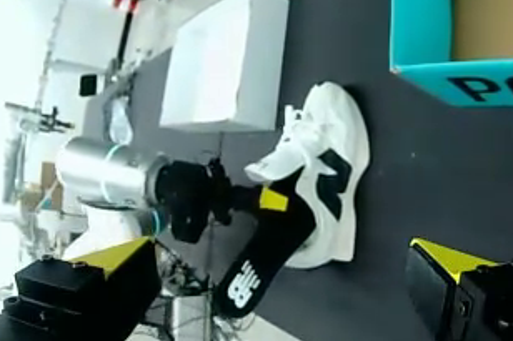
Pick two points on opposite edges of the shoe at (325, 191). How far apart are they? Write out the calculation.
True span ≈ 25.0 cm
Edge pixels: (288, 107), (353, 255)
Apparent span = sqrt((353 - 288)^2 + (255 - 107)^2) = 162 px
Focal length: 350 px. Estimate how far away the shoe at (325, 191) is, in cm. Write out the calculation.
Depth = focal length * true span / apparent span = 350 * 25.0 / 162 = 54.0 cm
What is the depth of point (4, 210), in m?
1.176
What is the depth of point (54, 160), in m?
3.821
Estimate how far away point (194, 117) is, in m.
0.969
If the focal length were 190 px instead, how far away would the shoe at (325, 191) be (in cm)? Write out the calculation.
Depth = focal length * true span / apparent span = 190 * 25.0 / 162 = 29.3 cm
